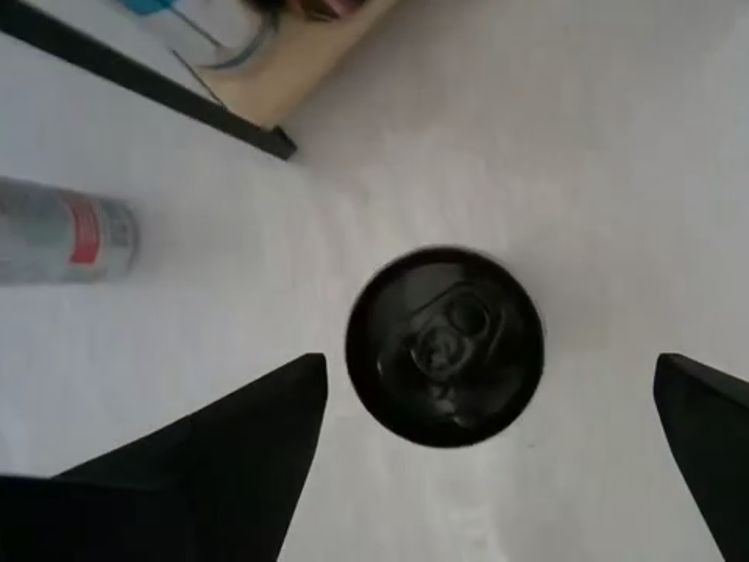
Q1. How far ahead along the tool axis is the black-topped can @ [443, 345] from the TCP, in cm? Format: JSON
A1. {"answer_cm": 2.0}

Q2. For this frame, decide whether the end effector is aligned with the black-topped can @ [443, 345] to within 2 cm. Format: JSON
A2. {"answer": true}

